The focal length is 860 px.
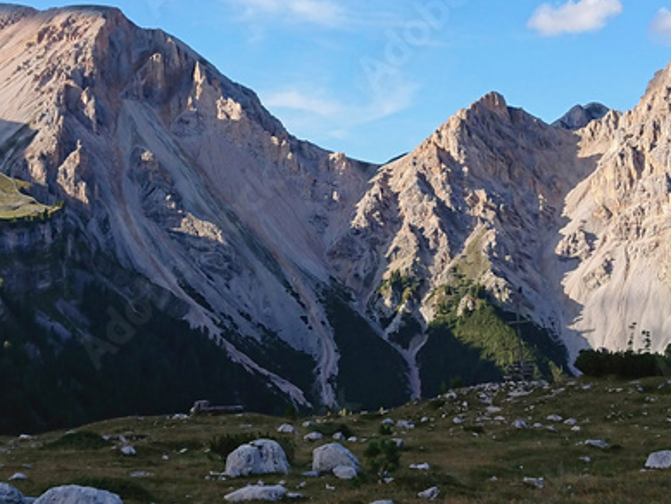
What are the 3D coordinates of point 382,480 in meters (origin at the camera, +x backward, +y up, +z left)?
(-34.15, -8.75, -1.80)

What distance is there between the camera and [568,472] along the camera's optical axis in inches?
1441

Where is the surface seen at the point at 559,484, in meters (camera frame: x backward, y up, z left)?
(-32.62, -8.49, -8.26)

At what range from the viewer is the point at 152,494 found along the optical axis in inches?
1380

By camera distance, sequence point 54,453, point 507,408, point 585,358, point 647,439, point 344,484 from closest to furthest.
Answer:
point 344,484
point 647,439
point 54,453
point 507,408
point 585,358

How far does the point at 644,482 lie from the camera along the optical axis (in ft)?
101

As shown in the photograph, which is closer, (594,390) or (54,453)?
(54,453)

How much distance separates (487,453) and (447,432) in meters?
10.9

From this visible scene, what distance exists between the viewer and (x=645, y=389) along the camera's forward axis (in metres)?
63.9

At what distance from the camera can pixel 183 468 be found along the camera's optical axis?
43.1m

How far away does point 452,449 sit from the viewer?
154 feet

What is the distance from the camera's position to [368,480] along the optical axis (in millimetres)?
34929

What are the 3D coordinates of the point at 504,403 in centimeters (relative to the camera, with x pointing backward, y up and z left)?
(-6527, -1114, -1257)

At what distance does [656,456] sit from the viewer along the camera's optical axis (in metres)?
35.7

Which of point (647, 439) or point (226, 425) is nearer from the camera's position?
point (647, 439)

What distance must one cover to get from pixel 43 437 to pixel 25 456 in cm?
1097

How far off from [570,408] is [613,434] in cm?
1188

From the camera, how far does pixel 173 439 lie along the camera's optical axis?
55.7m

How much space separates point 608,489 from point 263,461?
15.2 metres

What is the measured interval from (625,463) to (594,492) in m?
9.00

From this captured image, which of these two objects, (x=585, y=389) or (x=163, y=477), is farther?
(x=585, y=389)

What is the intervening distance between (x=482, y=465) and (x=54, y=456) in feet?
83.5

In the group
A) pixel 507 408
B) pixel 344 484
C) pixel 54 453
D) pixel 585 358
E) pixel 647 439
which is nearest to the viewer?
pixel 344 484
